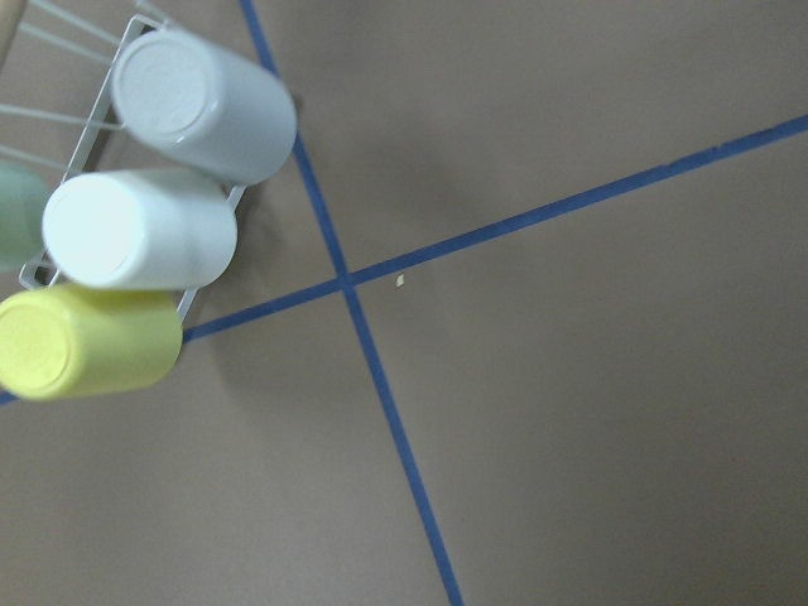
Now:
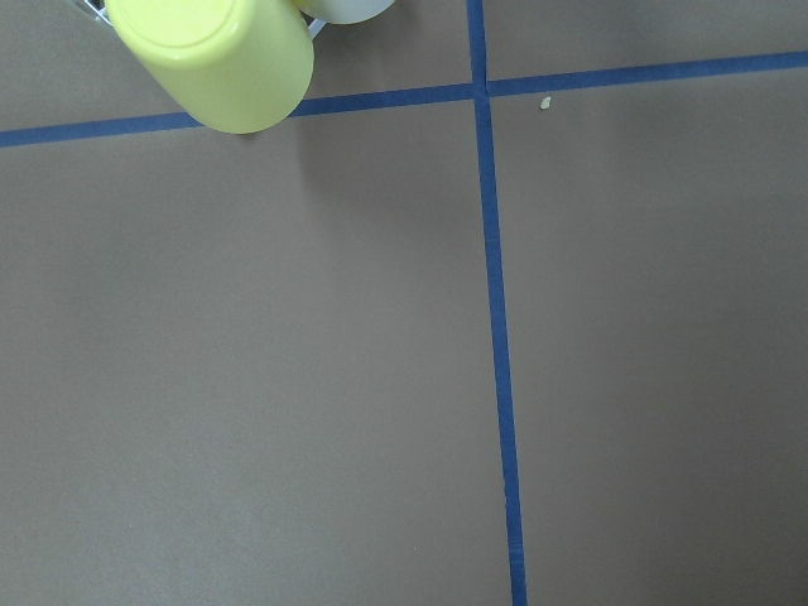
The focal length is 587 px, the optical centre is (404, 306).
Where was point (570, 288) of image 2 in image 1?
[461, 429]
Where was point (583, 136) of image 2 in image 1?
[439, 300]
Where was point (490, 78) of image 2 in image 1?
[350, 271]
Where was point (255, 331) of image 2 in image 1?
[215, 515]
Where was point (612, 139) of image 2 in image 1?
[464, 296]
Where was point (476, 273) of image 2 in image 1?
[379, 432]
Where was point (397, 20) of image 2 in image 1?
[266, 242]
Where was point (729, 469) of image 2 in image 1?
[650, 565]
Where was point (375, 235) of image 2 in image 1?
[290, 417]
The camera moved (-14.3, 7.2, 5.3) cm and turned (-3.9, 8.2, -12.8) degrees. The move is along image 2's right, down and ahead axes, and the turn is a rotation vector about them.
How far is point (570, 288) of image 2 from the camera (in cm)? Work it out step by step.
In image 1: (461, 429)
Lens distortion: small
Corrected for the turn = (461, 429) rotated by (3.9, -8.2, 12.8) degrees = (353, 388)
Parallax in x = 353 − 570 = -217 px
Pixels from centre = 353 − 404 = -51 px
Depth = (focal length × move right − pixels from centre × move ahead) ÷ parallax = (587 × (-14.3) − (-51) × 5.3) ÷ (-217) = (-8394.1 − (-270.3)) ÷ (-217) = -8123.8 ÷ (-217) = 37.4 cm
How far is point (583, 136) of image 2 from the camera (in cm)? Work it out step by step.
In image 1: (439, 300)
Lens distortion: small
Corrected for the turn = (439, 300) rotated by (3.9, -8.2, 12.8) degrees = (360, 259)
Parallax in x = 360 − 583 = -223 px
Pixels from centre = 360 − 404 = -44 px
Depth = (focal length × move right − pixels from centre × move ahead) ÷ parallax = (587 × (-14.3) − (-44) × 5.3) ÷ (-223) = (-8394.1 − (-233.2)) ÷ (-223) = -8160.9 ÷ (-223) = 36.6 cm
